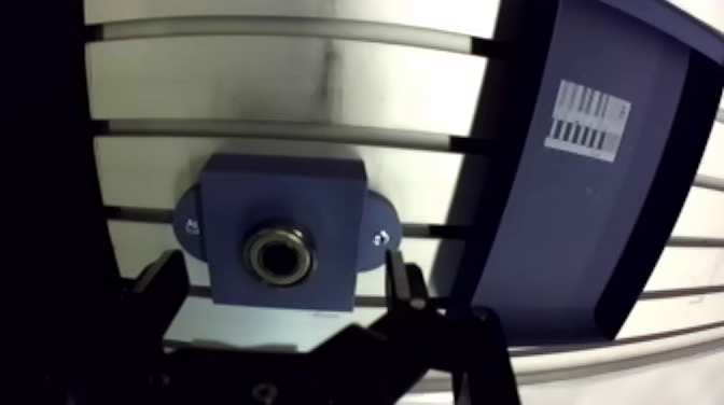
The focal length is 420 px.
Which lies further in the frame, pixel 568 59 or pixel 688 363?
pixel 688 363

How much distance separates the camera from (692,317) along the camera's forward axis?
28.6 cm

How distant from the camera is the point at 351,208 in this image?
0.607 ft

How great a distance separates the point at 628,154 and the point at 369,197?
0.499ft

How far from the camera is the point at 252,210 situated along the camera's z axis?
0.182 meters

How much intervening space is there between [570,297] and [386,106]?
17.6 cm

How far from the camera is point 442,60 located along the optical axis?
17.9 cm

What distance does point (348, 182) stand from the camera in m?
0.180

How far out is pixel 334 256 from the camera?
196 millimetres

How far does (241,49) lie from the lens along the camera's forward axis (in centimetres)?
17.0

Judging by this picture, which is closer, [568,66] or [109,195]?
[568,66]

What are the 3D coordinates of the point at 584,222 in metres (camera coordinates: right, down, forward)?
(0.134, 0.005, 0.218)

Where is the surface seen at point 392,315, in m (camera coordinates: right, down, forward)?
(0.010, 0.030, 0.119)

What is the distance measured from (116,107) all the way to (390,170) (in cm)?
14.3

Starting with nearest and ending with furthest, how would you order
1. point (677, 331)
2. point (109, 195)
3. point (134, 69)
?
1. point (134, 69)
2. point (109, 195)
3. point (677, 331)

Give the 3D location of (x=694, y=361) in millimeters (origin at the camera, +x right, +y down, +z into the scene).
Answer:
(354, 156, 306)

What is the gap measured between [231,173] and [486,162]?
12.5cm

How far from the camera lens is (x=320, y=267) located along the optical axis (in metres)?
0.198

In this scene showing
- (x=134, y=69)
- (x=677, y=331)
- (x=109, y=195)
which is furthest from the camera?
(x=677, y=331)

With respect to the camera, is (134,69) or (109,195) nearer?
(134,69)

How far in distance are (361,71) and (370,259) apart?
3.72 inches

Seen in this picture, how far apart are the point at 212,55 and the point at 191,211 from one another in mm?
78

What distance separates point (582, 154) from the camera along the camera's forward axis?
0.198m
